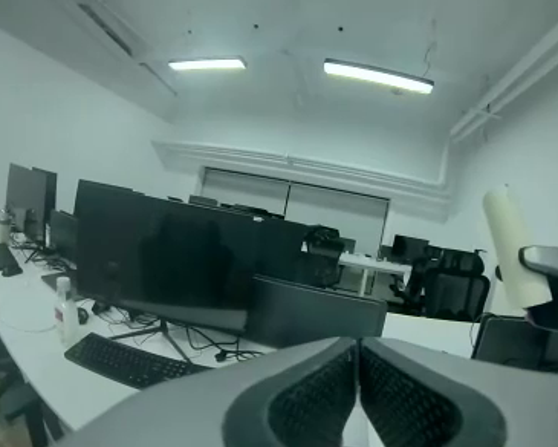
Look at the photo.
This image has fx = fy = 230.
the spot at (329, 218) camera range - 3.85 m
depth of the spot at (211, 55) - 3.34 m
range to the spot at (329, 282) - 3.04 m
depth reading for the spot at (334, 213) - 3.82 m
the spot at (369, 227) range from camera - 3.62 m
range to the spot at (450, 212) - 2.90 m
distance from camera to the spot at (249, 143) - 3.94 m
